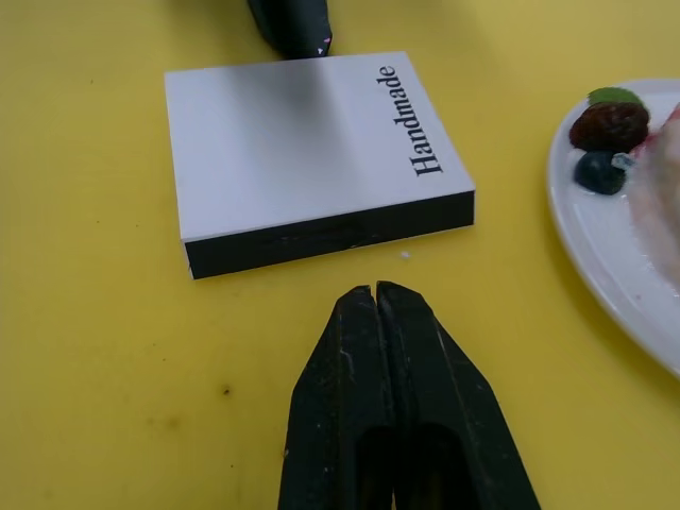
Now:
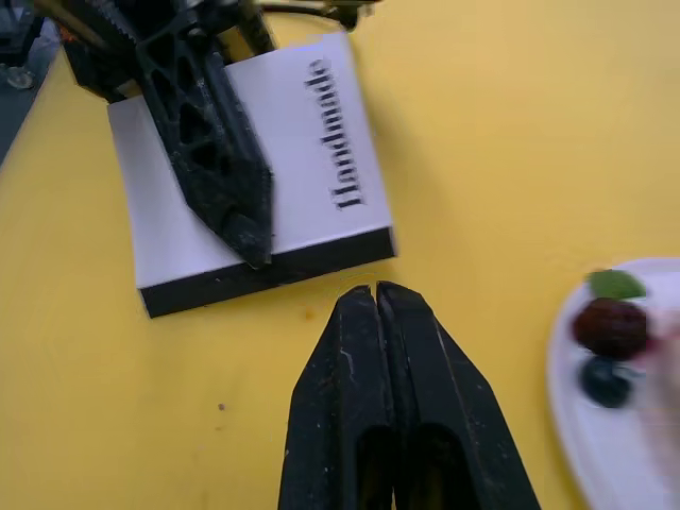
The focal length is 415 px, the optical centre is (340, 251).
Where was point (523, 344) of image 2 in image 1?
[521, 155]
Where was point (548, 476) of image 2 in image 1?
[542, 260]
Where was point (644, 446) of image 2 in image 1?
[632, 221]
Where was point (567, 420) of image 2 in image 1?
[563, 207]
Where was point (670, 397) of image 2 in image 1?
[662, 174]
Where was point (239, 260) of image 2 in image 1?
moved
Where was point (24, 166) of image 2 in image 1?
out of view
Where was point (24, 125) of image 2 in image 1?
out of view
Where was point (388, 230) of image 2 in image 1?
moved
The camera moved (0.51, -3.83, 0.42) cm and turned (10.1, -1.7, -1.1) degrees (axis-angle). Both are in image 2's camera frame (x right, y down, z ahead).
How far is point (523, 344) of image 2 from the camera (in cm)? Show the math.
In image 1: (521, 155)
Lens distortion: small
With the camera's turn undone = (521, 155) rotated by (-10.1, 1.7, 1.1) degrees = (532, 233)
Disparity in y = 233 − 344 = -111 px
Pixels from centre = 233 − 251 = -18 px
Depth = (focal length × move down − pixels from centre × move ahead) / disparity = (415 × (-3.83) − (-18) × 0.42) / (-111) = (-1589.45 − (-7.56)) / (-111) = -1581.89 / (-111) = 14.3 cm
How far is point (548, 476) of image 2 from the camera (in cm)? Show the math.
In image 1: (542, 260)
Lens distortion: small
With the camera's turn undone = (542, 260) rotated by (-10.1, 1.7, 1.1) degrees = (561, 339)
Disparity in y = 339 − 476 = -137 px
Pixels from centre = 339 − 251 = 88 px
Depth = (focal length × move down − pixels from centre × move ahead) / disparity = (415 × (-3.83) − 88 × 0.42) / (-137) = (-1589.45 − 36.96) / (-137) = -1626.41 / (-137) = 11.9 cm
